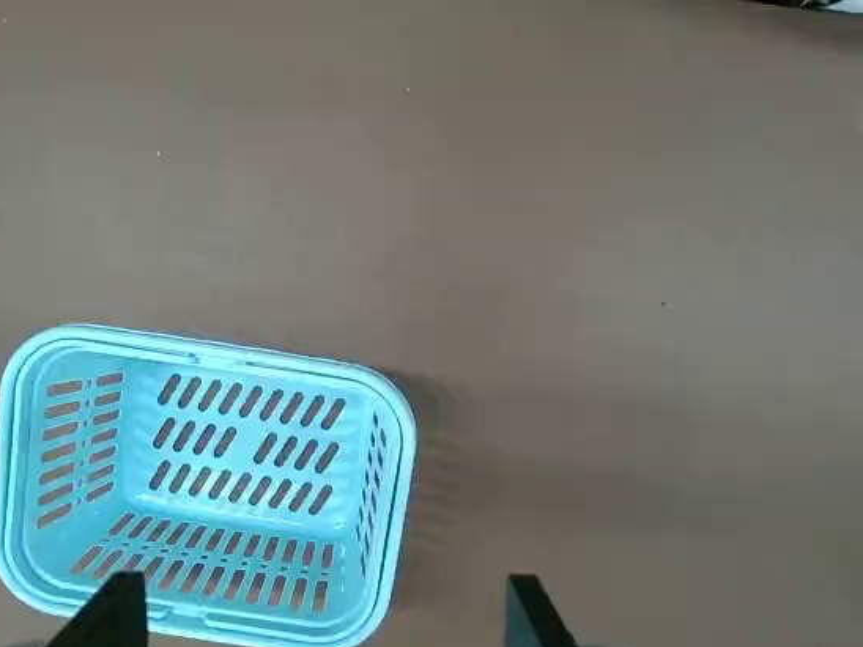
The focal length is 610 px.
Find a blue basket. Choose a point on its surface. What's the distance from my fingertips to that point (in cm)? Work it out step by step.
Where the fingertips would meet: at (329, 584), depth ≈ 15.6 cm
Blue basket: at (238, 473), depth ≈ 65.1 cm
Forward = object depth - fingertip depth = 65.1 - 15.6 = 49.5 cm
Right of the fingertips ≈ -12.3 cm
Down from the fingertips ≈ 4.2 cm
Straight-line distance = √(forward² + right² + down²) = √(49.5² + (-12.3)² + 4.2²) = 51.2 cm
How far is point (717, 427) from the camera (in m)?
0.635
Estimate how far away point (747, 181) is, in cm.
60.4
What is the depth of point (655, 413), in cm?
63.5
